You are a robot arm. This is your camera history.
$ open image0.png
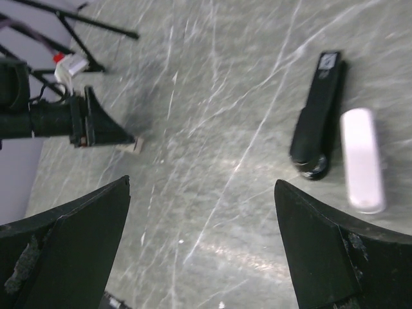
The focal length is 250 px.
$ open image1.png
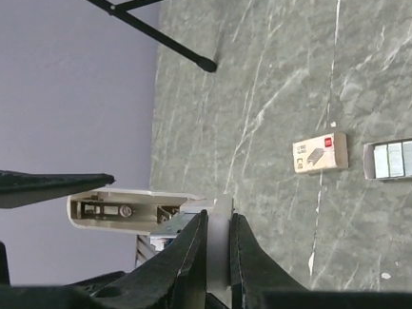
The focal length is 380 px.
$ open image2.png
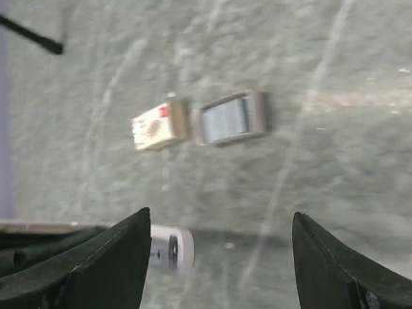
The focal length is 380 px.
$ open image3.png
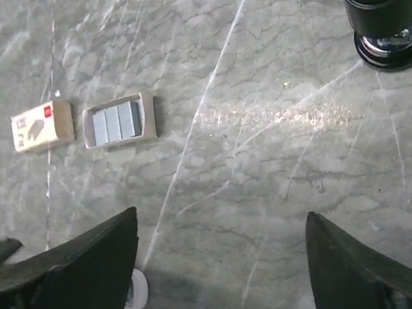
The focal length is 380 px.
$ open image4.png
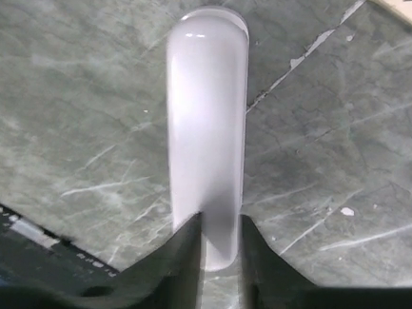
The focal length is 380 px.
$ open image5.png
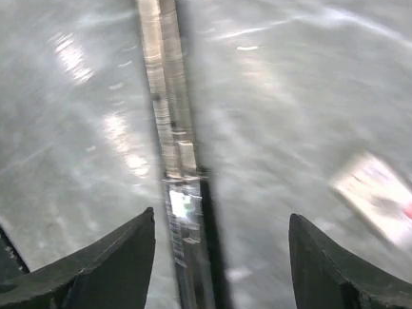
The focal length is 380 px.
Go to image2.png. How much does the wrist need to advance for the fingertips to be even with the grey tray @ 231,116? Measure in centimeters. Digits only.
12.0
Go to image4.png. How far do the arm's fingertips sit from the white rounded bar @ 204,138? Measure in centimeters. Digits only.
3.6
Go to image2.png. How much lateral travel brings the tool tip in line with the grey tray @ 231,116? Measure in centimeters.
right 0.3
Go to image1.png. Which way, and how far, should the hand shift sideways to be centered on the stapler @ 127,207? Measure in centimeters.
left 6.4
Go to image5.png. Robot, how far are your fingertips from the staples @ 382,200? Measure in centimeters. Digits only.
12.7
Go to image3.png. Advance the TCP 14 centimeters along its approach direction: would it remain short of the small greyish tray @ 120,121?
no
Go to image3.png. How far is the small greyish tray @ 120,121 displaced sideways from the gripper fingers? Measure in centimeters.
left 7.3
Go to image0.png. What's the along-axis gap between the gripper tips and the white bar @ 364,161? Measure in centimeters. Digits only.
6.7
